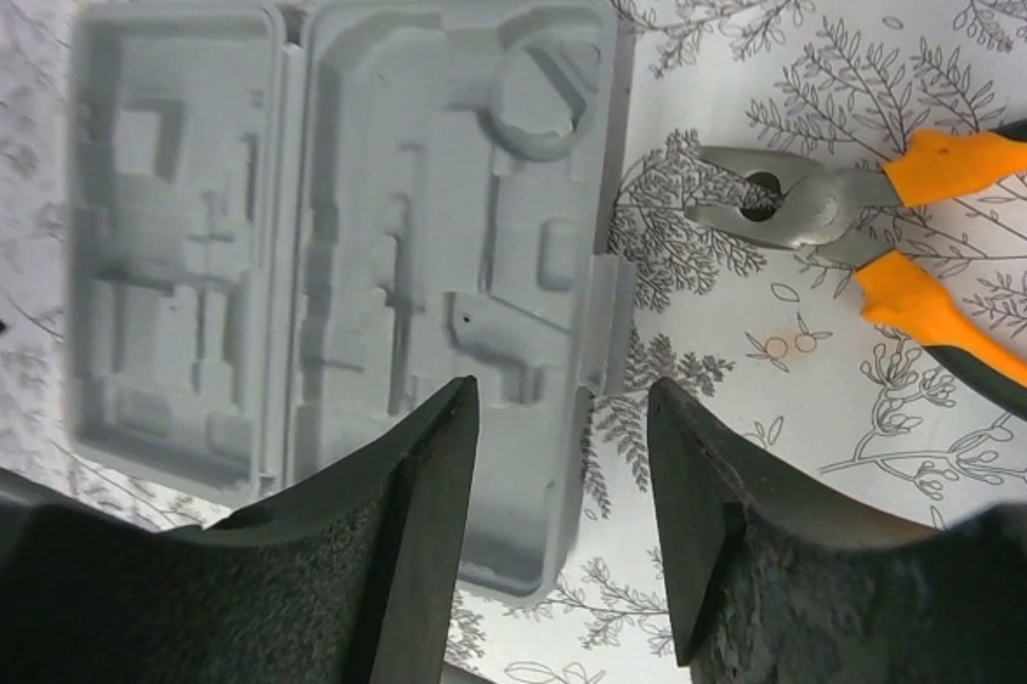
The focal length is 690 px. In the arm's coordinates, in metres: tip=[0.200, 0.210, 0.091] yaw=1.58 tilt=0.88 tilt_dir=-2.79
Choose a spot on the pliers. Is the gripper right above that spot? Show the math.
Pliers: at (944, 166)
Where the gripper would land: (662, 351)
Gap right in the picture ≈ 0.079 m
Gap up in the picture ≈ 0.053 m
Picture right, in the arm's axes = (cos(yaw), sin(yaw)) = (cos(1.58), sin(1.58)) = (-0.009, 1.000)
Picture up, in the arm's axes = (-sin(yaw), cos(yaw)) = (-1.000, -0.009)
Move = gap right × picture right + gap up × picture up = 0.079 × (-0.009, 1.000) + 0.053 × (-1.000, -0.009) = (-0.054, 0.079) m
Goal = tip + move = (0.200, 0.210) + (-0.054, 0.079) = (0.146, 0.289) m
Distance to move = √((-0.054)² + 0.079²) = 0.096 m
Lined up (within 0.02 m)? 0.096 ≥ 0.02, so no
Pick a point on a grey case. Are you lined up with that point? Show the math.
Grey case: at (339, 210)
Where the gripper would land: (662, 351)
Gap right in the picture ≈ -0.124 m
Gap up in the picture ≈ 0.051 m
Picture right, in the arm's axes = (cos(yaw), sin(yaw)) = (cos(1.58), sin(1.58)) = (-0.009, 1.000)
Picture up, in the arm's axes = (-sin(yaw), cos(yaw)) = (-1.000, -0.009)
Move = gap right × picture right + gap up × picture up = -0.124 × (-0.009, 1.000) + 0.051 × (-1.000, -0.009) = (-0.050, -0.124) m
Goal = tip + move = (0.200, 0.210) + (-0.050, -0.124) = (0.150, 0.086) m
Distance to move = √((-0.050)² + (-0.124)²) = 0.134 m
Lined up (within 0.02 m)? 0.134 ≥ 0.02, so no
